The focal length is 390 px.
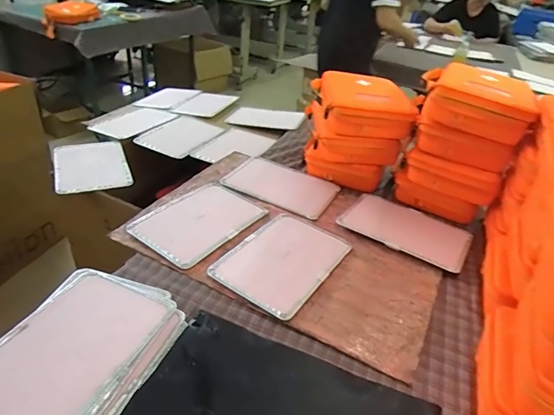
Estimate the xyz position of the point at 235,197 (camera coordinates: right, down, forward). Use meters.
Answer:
(-0.090, -0.021, 0.847)

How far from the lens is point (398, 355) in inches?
22.36

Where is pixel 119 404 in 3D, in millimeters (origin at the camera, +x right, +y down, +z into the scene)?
(-188, 235, 461)

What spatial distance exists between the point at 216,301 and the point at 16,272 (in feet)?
4.274

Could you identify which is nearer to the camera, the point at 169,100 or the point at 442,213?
the point at 442,213

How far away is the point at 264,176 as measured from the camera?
0.927m

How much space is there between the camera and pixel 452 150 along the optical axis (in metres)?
0.786

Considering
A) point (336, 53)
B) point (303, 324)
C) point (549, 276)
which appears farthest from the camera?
point (336, 53)

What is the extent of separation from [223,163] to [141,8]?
2055 millimetres

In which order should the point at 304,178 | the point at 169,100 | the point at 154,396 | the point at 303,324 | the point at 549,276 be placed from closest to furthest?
the point at 549,276
the point at 154,396
the point at 303,324
the point at 304,178
the point at 169,100

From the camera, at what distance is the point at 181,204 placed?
804 millimetres

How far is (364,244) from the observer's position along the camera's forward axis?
2.517 feet

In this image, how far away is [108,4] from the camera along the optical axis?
7.732 feet

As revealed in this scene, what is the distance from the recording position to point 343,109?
835 mm

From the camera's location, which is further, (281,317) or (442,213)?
(442,213)

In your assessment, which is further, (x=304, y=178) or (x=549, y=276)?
(x=304, y=178)

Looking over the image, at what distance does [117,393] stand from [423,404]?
38.3 centimetres

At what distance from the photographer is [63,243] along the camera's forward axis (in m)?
1.711

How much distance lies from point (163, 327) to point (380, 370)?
31.0cm

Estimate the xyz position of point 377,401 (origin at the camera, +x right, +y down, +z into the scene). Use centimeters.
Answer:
(12.7, 24.7, 50.4)

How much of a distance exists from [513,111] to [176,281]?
2.156ft

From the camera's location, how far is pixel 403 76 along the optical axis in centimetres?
184.8

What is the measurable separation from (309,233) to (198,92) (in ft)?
3.002
